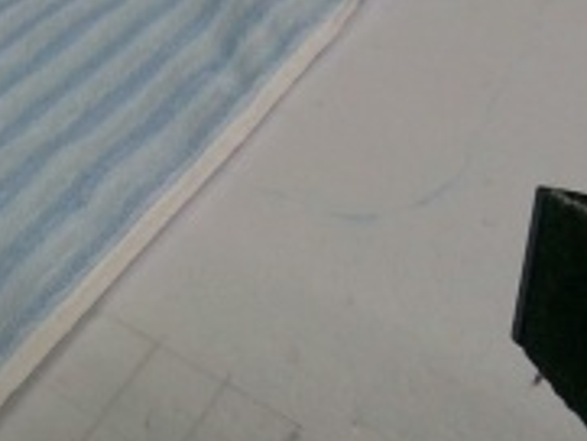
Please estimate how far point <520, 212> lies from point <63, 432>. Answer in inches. about 5.4 in
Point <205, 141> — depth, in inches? about 8.7 in
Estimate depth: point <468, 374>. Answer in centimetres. about 17.6 cm
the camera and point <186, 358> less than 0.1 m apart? no
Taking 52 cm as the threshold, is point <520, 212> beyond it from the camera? no
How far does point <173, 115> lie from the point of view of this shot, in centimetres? about 22.9 cm
